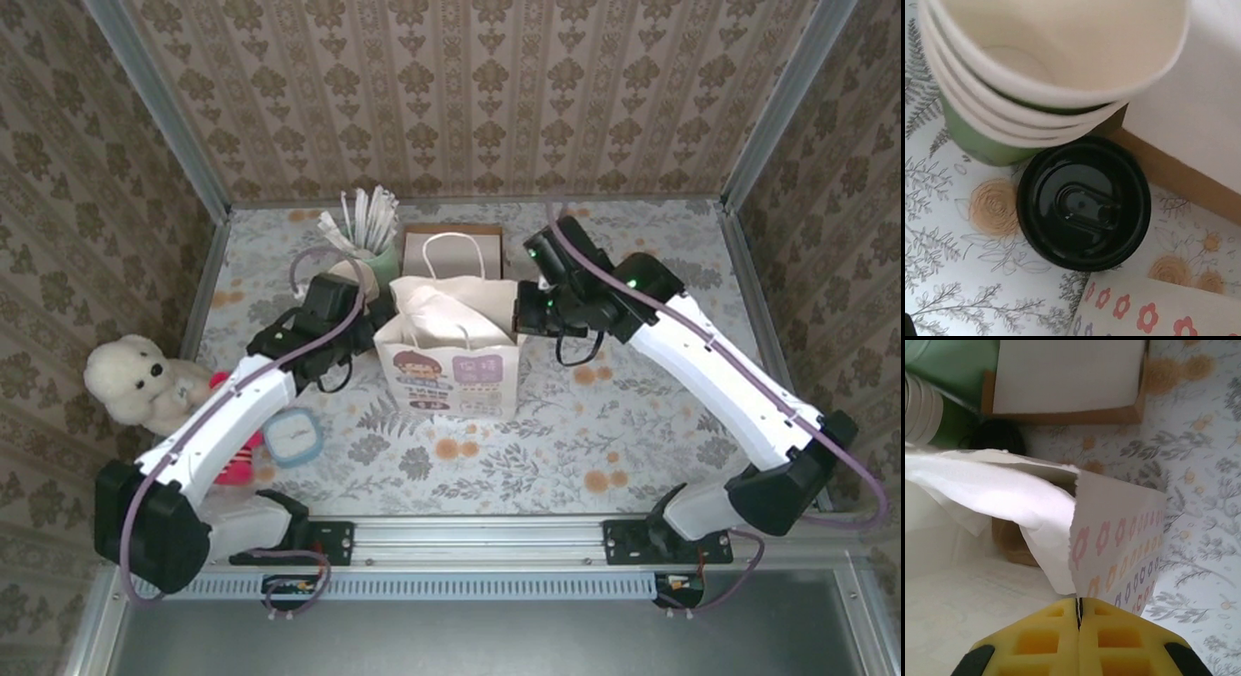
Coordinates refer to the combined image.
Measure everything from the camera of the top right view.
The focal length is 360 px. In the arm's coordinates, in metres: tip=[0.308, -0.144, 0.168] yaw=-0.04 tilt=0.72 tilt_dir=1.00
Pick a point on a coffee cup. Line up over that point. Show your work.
Coffee cup: pixel (991, 130)
Where the gripper would land: (991, 285)
Error right in the image ≈ -0.018 m
Error up in the image ≈ 0.069 m
Image right, in the arm's axes = (cos(yaw), sin(yaw)) = (cos(-0.04), sin(-0.04)) = (0.999, -0.040)
Image up, in the arm's axes = (-sin(yaw), cos(yaw)) = (0.040, 0.999)
Move = error right × image right + error up × image up = -0.018 × (0.999, -0.040) + 0.069 × (0.040, 0.999) = (-0.015, 0.070) m
New position = tip + move = (0.308, -0.144) + (-0.015, 0.070) = (0.293, -0.074) m
Distance to move = √((-0.015)² + 0.070²) = 0.072 m
Lined up to begin with (within 0.02 m)? 0.072 ≥ 0.02, so no
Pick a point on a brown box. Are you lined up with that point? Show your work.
Brown box: pixel (1223, 188)
Where the gripper would land: (991, 285)
Error right in the image ≈ 0.152 m
Error up in the image ≈ 0.064 m
Image right, in the arm's axes = (cos(yaw), sin(yaw)) = (cos(-0.04), sin(-0.04)) = (0.999, -0.040)
Image up, in the arm's axes = (-sin(yaw), cos(yaw)) = (0.040, 0.999)
Move = error right × image right + error up × image up = 0.152 × (0.999, -0.040) + 0.064 × (0.040, 0.999) = (0.154, 0.058) m
New position = tip + move = (0.308, -0.144) + (0.154, 0.058) = (0.462, -0.086) m
Distance to move = √(0.154² + 0.058²) = 0.165 m
Lined up (within 0.02 m)? 0.165 ≥ 0.02, so no
